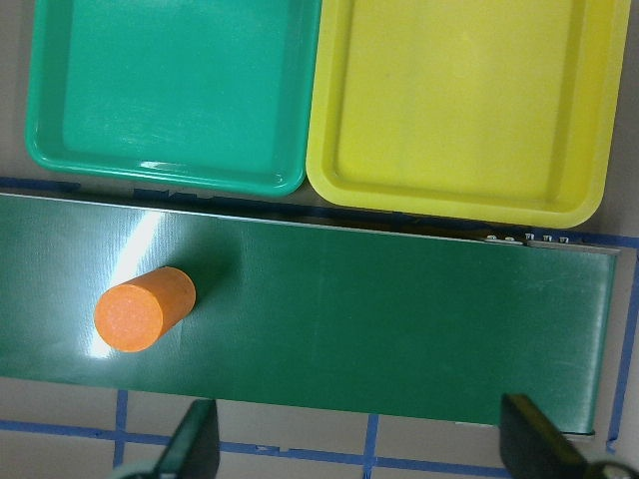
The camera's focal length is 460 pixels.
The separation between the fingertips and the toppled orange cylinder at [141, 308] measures 0.184m.
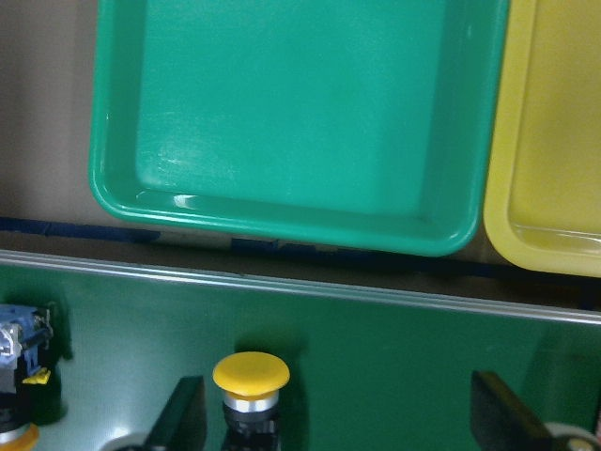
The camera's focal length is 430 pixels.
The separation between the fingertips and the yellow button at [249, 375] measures 0.077m.
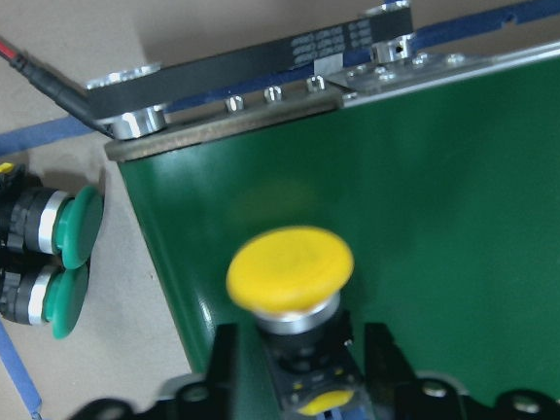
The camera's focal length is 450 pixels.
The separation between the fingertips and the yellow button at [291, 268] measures 0.035m.
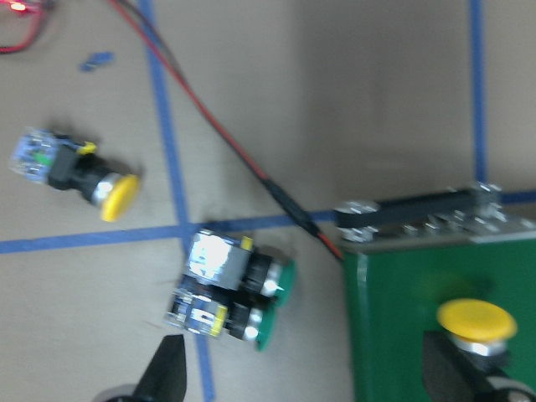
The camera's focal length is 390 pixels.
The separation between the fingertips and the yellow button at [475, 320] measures 0.133m.
